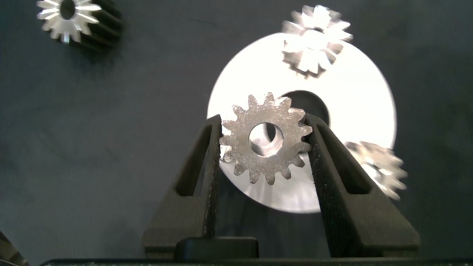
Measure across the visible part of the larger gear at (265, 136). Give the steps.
Physical span ≈ 3.6 cm
Opposite edges: (262, 174), (269, 93)
Span in pixels = sqrt((269 - 262)^2 + (174 - 93)^2) = 81 px
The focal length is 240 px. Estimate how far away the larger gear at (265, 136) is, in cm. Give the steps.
Distance from the camera = focal length * physical span / span in pixels = 240 * 3.6 / 81 = 10.7 cm
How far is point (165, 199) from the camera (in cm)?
7.5
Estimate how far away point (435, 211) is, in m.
0.179
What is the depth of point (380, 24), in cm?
17.8
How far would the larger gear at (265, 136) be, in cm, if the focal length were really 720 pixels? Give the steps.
Distance from the camera = focal length * physical span / span in pixels = 720 * 3.6 / 81 = 32.0 cm
